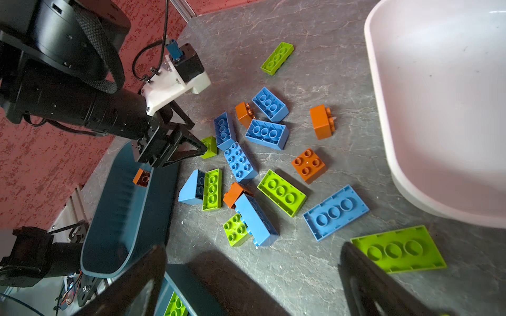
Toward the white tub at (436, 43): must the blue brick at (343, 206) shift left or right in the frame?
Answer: right
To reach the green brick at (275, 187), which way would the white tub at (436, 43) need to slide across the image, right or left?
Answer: left
